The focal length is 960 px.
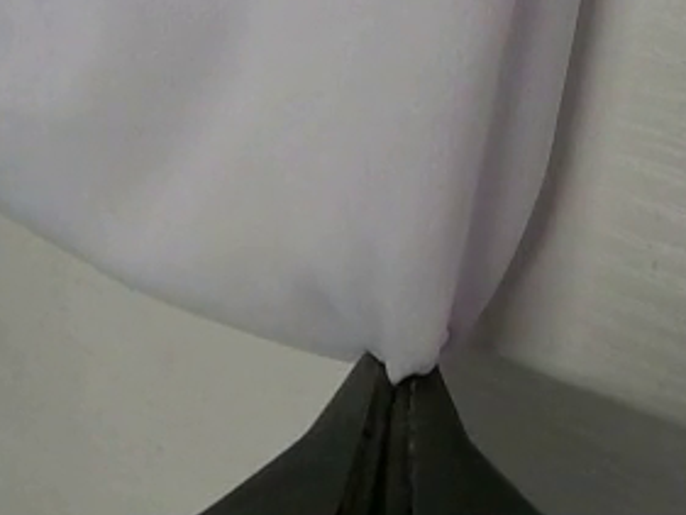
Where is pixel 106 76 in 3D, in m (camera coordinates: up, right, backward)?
(0.033, -0.043, -0.180)

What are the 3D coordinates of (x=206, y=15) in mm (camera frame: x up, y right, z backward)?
(40, -22, -163)

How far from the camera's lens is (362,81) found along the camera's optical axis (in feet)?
0.469

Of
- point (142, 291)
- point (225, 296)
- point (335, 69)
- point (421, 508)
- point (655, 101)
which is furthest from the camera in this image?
point (142, 291)

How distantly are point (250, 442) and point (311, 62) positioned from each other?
3.16 inches

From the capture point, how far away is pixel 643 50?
0.121 meters

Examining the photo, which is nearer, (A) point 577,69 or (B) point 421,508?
(B) point 421,508

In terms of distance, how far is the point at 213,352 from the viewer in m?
0.193

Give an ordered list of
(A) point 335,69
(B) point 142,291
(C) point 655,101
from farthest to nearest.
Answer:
(B) point 142,291
(A) point 335,69
(C) point 655,101

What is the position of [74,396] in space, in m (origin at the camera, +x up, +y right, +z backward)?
(-0.033, -0.063, -0.232)

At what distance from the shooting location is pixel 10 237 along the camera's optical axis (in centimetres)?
23.6

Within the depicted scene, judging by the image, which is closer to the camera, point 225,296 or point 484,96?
point 484,96

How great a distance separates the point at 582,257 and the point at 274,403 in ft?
0.244

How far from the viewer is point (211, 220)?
17.0 centimetres

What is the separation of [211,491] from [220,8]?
10.0 centimetres

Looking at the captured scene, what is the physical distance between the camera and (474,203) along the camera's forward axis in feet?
0.443

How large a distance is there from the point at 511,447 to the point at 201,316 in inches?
2.87

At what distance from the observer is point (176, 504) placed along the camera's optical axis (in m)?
0.213

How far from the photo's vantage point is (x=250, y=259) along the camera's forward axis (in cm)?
16.5

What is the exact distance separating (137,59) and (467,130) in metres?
0.071

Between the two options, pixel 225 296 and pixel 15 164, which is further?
pixel 15 164

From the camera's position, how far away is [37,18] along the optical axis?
191mm

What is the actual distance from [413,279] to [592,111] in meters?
0.035
